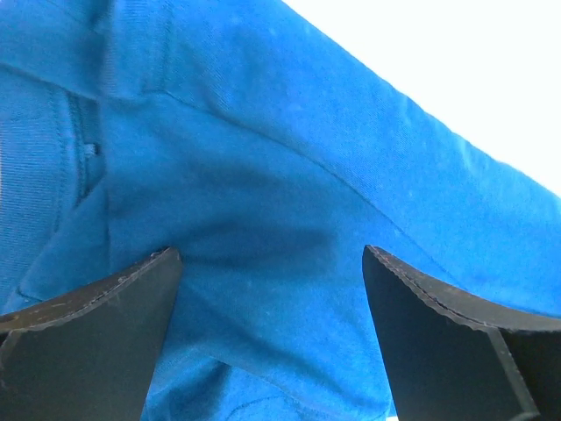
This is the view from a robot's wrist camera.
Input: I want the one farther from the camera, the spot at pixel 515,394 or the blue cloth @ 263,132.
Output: the blue cloth @ 263,132
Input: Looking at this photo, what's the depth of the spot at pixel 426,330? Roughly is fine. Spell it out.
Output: nine centimetres
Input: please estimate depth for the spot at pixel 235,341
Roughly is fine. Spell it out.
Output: sixteen centimetres
